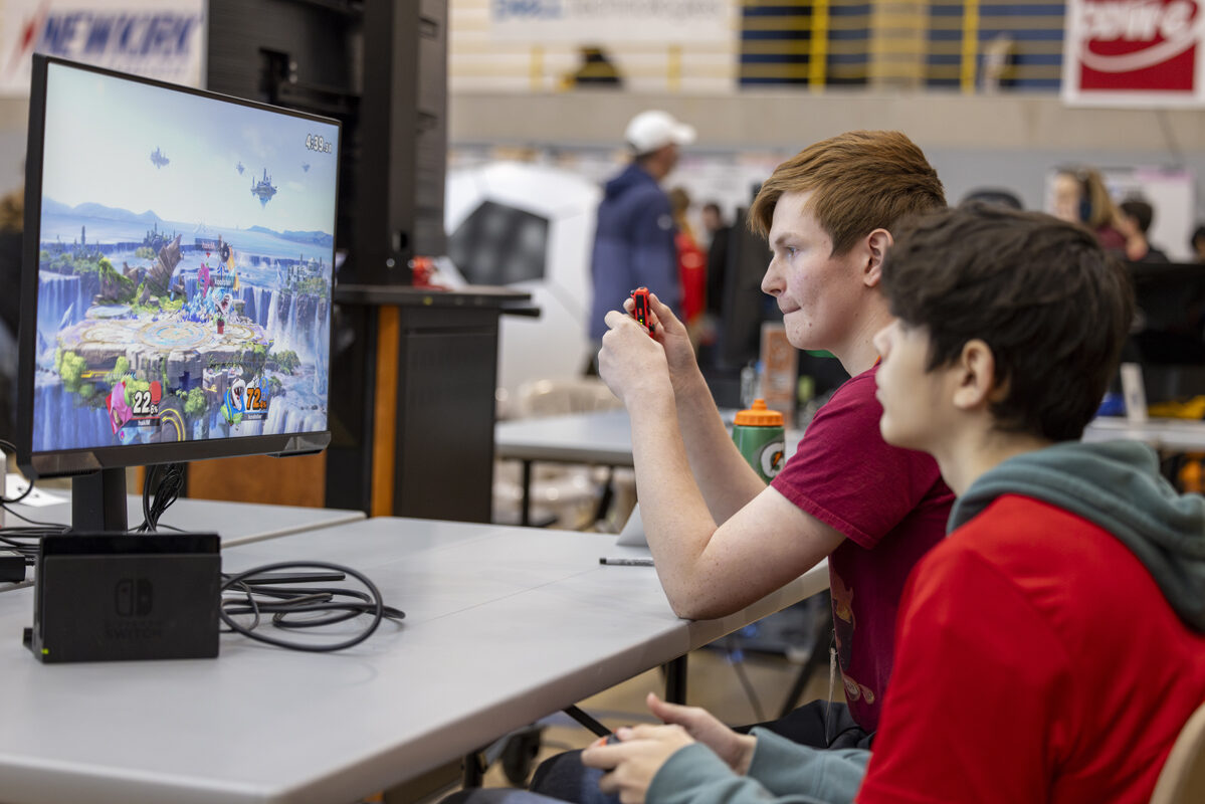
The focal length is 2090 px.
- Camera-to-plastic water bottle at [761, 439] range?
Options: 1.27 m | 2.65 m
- 2.65 m
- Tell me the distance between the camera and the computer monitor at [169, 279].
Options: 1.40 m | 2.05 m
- 2.05 m
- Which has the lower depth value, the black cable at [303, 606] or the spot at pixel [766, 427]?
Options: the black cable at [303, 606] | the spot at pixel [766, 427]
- the black cable at [303, 606]
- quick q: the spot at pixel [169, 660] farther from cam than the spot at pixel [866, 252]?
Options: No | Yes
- No
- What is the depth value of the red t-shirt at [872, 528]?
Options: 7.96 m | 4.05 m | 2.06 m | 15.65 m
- 2.06 m
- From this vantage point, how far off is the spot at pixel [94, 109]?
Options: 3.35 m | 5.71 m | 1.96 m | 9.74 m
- 1.96 m
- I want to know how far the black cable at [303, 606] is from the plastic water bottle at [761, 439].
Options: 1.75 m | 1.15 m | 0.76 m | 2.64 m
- 0.76 m
